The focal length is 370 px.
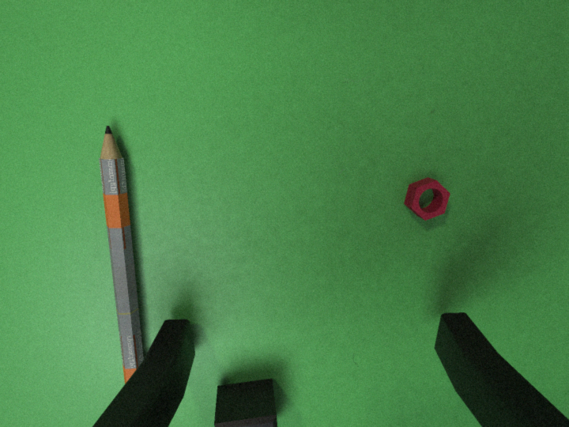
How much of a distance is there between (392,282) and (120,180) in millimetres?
106

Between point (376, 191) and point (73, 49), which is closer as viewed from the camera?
point (73, 49)

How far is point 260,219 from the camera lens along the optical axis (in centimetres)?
13.3

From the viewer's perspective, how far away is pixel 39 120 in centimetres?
11.7

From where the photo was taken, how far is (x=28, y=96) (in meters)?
0.115

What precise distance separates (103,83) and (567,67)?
0.159 metres

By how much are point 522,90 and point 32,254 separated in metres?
0.181

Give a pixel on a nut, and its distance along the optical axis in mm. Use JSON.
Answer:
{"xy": [435, 202], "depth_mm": 136}

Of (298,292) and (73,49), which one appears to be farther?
(298,292)

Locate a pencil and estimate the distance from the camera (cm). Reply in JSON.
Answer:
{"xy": [121, 253], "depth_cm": 12.4}

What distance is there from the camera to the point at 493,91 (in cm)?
13.1

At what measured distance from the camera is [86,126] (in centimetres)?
11.9

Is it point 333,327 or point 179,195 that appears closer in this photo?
point 179,195

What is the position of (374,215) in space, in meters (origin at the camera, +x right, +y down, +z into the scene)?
(0.034, 0.001, 0.138)

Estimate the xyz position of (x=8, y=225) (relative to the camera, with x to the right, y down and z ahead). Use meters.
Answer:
(-0.092, 0.004, 0.124)

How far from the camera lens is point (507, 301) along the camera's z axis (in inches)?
6.08

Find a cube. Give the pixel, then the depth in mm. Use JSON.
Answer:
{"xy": [246, 405], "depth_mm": 136}

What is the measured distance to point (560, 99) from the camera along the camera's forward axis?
0.441ft

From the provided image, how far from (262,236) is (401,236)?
53mm

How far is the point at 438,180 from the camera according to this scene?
0.450ft
